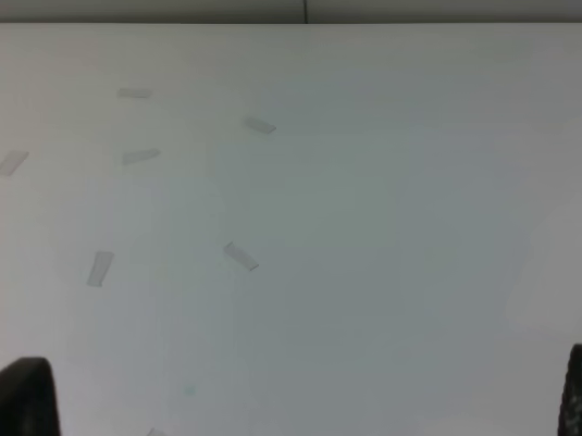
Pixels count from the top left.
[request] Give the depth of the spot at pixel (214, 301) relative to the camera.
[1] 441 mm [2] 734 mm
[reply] [1] 441 mm
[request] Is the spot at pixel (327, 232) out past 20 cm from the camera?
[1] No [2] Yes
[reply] [2] Yes
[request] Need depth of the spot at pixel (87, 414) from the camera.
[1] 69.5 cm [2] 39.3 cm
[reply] [2] 39.3 cm
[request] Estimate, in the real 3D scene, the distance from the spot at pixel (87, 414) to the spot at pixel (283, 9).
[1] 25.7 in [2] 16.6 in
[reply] [2] 16.6 in
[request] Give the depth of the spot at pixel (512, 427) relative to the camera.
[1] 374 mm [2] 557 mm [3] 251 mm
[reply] [1] 374 mm
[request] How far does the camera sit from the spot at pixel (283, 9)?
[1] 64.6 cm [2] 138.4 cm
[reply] [1] 64.6 cm
